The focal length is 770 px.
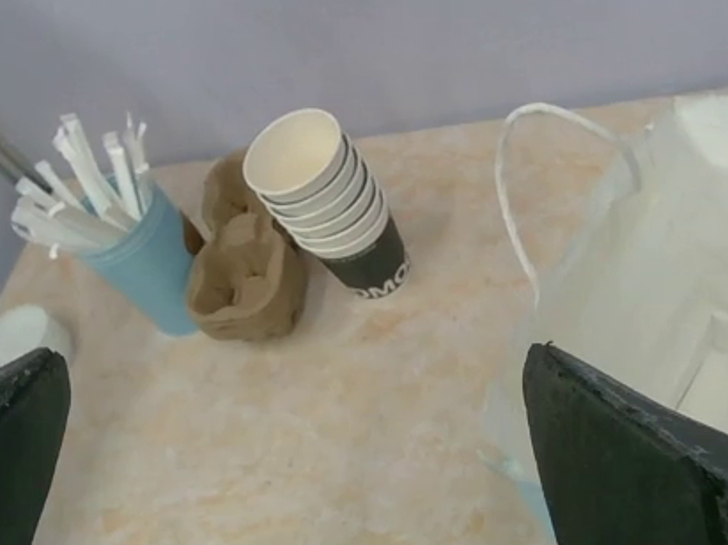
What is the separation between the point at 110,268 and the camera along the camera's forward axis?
72.4 cm

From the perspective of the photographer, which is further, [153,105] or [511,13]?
[153,105]

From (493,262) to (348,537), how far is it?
27.8 centimetres

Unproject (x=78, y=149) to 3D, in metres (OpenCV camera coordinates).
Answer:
(-0.280, -0.121, 0.730)

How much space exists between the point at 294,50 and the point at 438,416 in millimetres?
413

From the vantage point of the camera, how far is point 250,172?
618 mm

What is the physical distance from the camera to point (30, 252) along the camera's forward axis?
102.0 centimetres

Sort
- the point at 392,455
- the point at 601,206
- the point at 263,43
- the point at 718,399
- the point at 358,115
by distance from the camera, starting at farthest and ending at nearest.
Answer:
1. the point at 358,115
2. the point at 263,43
3. the point at 392,455
4. the point at 718,399
5. the point at 601,206

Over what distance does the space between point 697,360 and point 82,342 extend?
65.0 centimetres

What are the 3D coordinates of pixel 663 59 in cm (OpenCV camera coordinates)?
(28.0, -20.1, 73.1)

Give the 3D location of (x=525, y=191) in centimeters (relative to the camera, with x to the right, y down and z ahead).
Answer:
(15.5, -7.9, 75.4)

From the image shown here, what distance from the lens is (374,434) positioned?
0.671 metres

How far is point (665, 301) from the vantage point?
0.490m

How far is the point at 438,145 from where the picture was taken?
83.4 cm

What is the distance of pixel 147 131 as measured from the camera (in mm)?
976

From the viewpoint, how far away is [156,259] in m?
0.735

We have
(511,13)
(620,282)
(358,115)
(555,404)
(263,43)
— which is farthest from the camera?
(358,115)

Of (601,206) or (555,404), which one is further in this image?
(601,206)

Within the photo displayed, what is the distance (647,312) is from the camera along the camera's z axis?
0.470m

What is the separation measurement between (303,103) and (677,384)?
51.3 cm

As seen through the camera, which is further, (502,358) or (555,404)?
(502,358)

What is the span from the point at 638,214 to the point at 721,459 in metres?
0.355

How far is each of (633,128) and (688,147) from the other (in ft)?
1.217
